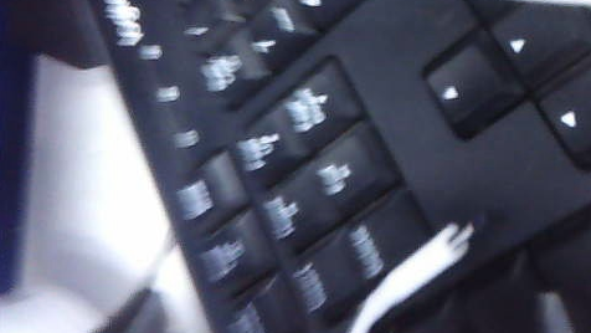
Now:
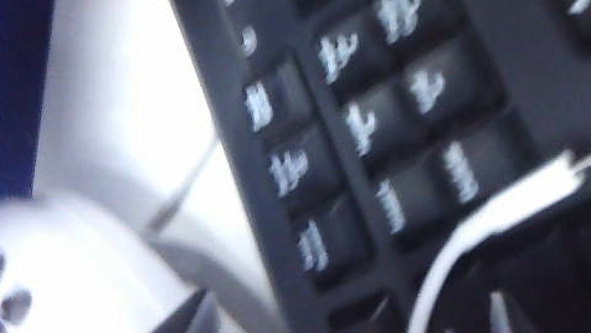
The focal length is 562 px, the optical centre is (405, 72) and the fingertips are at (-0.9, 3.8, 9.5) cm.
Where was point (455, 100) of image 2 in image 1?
[360, 182]
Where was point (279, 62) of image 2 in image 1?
[215, 156]
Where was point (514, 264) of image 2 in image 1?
out of view
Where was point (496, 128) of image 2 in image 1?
[394, 207]
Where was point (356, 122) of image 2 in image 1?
[281, 205]
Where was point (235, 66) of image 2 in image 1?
[180, 161]
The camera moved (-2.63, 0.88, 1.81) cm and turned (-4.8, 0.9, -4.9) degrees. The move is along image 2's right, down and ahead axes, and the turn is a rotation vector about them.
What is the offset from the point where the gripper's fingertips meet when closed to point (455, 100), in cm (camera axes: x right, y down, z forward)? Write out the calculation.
Match in image 1: (360, 182)
Lens distortion: small
With the camera's turn undone = (360, 182) rotated by (4.8, -0.9, 4.9) degrees = (345, 129)
Parallax in x = 345 - 455 = -110 px
Pixels from centre = 345 - 405 = -60 px
Depth = (focal length * move right - pixels from centre * move ahead) / parallax = (562 * (-2.63) - (-60) * 1.81) / (-110) = (-1478.06 - (-108.6)) / (-110) = -1369.46 / (-110) = 12.4 cm
Right of the camera = (x - centre x) * depth / focal length = (455 - 405) * 12.4 / 562 = 1.1 cm
Down from the camera = (y - centre y) * depth / focal length = (100 - 72) * 12.4 / 562 = 0.6 cm
Offset = (right, down, depth) - fingertips = (1.1, 0.6, 12.4) - (-0.9, 3.8, 9.5) = (2.0, -3.2, 2.9) cm
Is that point where the fingertips would close? no
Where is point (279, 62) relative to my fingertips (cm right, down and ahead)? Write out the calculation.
Match in image 1: (215, 156)
Lens distortion: small
With the camera's turn undone = (215, 156) rotated by (4.8, -0.9, 4.9) degrees = (202, 92)
Parallax in x = 202 - 279 = -77 px
Pixels from centre = 202 - 405 = -203 px
Depth = (focal length * move right - pixels from centre * move ahead) / parallax = (562 * (-2.63) - (-203) * 1.81) / (-77) = (-1478.06 - (-367.43)) / (-77) = -1110.63 / (-77) = 14.4 cm
Right of the camera = (x - centre x) * depth / focal length = (279 - 405) * 14.4 / 562 = -3.2 cm
Down from the camera = (y - centre y) * depth / focal length = (62 - 72) * 14.4 / 562 = -0.3 cm
Offset = (right, down, depth) - fingertips = (-3.2, -0.3, 14.4) - (-0.9, 3.8, 9.5) = (-2.3, -4.1, 4.9) cm
Is that point where the fingertips would close? no
